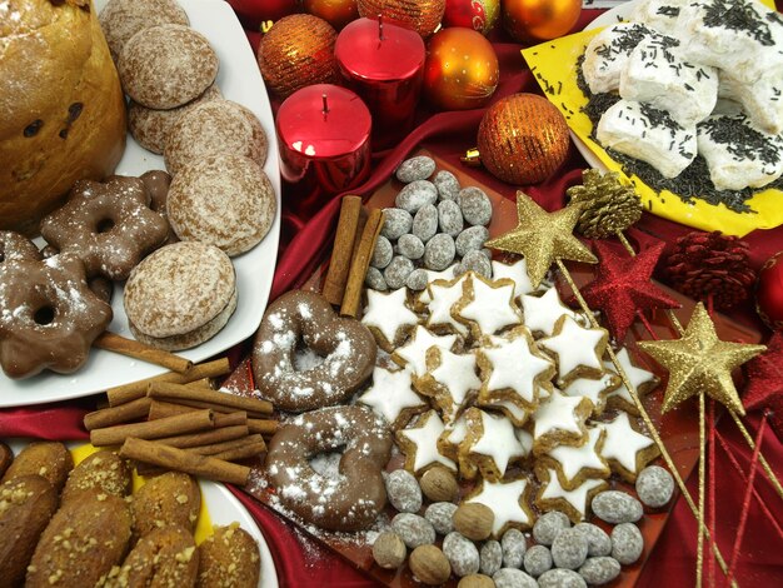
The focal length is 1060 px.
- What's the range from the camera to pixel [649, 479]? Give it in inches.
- 23.0 in
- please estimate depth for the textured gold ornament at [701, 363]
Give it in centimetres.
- 59.3 cm
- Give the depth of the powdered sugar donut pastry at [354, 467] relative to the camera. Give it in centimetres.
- 59.0 cm
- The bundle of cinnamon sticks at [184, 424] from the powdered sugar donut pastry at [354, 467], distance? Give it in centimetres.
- 10.0 cm
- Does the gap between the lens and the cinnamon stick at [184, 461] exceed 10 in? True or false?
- true
